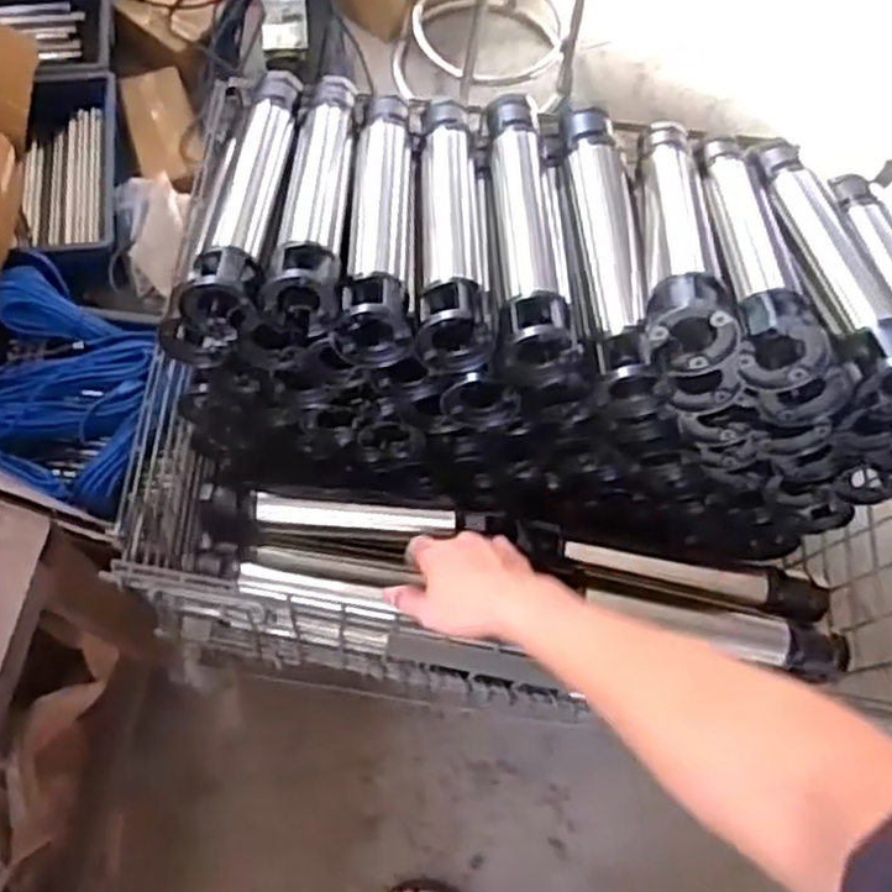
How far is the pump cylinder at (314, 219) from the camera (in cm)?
91.3
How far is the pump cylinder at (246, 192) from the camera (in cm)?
91.8
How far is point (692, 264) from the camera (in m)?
0.849
